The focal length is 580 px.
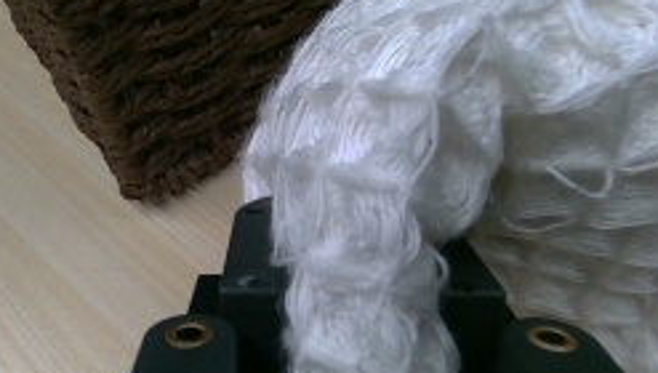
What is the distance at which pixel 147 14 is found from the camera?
0.150m

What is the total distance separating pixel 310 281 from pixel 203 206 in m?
0.118

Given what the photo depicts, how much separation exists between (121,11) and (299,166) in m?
0.093

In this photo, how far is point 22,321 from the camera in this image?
0.160 meters

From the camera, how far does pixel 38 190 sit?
0.190 metres

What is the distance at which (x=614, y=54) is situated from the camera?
0.242 feet

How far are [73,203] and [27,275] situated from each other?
0.028m

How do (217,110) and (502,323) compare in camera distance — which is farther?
(217,110)

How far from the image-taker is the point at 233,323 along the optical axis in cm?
7.7

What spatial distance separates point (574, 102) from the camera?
2.95 inches

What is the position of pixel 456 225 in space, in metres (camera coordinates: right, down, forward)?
(0.017, 0.005, 0.078)

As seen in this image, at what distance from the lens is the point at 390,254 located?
69 mm

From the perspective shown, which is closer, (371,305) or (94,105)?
(371,305)

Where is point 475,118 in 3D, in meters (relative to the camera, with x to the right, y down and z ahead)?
(0.018, -0.008, 0.074)

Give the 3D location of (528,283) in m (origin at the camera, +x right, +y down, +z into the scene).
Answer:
(0.033, 0.016, 0.098)

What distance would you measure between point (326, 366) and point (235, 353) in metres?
0.011

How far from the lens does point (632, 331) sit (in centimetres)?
9.8

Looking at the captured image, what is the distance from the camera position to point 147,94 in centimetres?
16.2

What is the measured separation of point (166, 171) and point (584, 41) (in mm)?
135

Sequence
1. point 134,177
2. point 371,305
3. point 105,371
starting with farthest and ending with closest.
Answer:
point 134,177, point 105,371, point 371,305

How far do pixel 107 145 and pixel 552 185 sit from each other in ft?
0.428

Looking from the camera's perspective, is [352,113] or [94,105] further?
[94,105]

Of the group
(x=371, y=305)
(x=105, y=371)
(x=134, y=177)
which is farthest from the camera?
(x=134, y=177)
